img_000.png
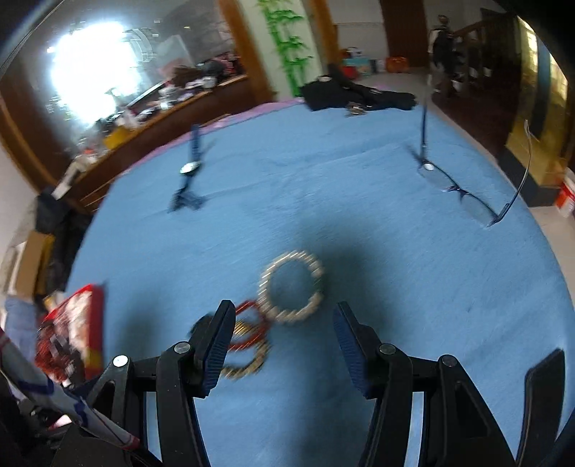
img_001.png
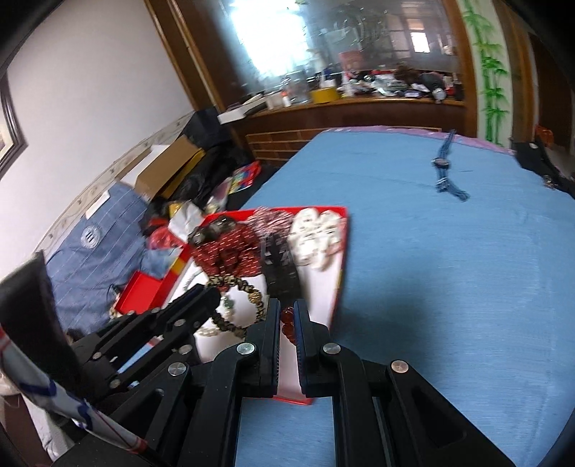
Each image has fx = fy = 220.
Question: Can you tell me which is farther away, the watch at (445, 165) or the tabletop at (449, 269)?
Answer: The watch

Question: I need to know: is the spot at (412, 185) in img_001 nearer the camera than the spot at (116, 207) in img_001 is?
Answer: Yes

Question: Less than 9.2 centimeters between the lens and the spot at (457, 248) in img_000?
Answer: No

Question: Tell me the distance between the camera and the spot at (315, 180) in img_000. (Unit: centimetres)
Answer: 28.1 centimeters

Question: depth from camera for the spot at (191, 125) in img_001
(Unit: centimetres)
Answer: 115.3 centimeters

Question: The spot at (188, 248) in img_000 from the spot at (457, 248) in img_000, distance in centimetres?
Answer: 32.2 centimeters

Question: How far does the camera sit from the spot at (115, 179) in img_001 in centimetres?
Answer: 102.6 centimeters

